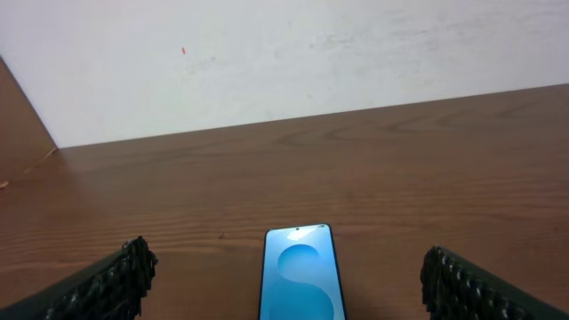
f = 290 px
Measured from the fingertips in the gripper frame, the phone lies 1.3 cm right, 14.8 cm down and 11.7 cm forward.
